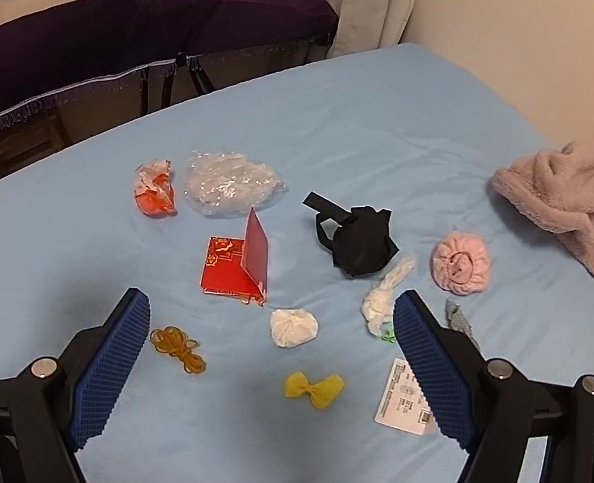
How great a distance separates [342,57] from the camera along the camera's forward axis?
826 millimetres

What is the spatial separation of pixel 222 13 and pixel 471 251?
758mm

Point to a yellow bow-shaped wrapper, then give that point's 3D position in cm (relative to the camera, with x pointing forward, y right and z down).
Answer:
(315, 389), at (40.3, 2.3, 17.4)

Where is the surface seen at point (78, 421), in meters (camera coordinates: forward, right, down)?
(0.066, -0.049, 0.044)

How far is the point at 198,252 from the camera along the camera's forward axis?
499mm

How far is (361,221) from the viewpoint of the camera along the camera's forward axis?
44.6cm

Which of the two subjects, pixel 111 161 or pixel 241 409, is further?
pixel 111 161

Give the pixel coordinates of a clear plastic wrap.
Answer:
(234,186)

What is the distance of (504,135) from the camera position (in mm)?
704

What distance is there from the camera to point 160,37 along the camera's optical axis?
2.320ft

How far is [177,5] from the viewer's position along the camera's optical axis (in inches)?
27.16

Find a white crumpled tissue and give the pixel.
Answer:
(293, 326)

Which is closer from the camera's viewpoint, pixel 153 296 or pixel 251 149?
pixel 153 296

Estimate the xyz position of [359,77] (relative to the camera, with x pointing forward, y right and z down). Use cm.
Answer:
(77.6, 15.1, -37.6)

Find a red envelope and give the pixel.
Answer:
(238, 269)

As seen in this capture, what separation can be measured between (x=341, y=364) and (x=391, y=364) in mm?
63

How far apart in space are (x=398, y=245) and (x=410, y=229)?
0.037 meters

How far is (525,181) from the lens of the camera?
19.68 inches

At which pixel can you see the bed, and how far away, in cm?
(391, 127), 67.9 cm

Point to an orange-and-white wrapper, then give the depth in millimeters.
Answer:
(155,196), 496 millimeters

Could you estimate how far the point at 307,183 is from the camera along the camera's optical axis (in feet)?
1.906

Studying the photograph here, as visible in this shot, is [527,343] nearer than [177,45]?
Yes

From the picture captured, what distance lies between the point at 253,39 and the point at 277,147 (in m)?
0.415
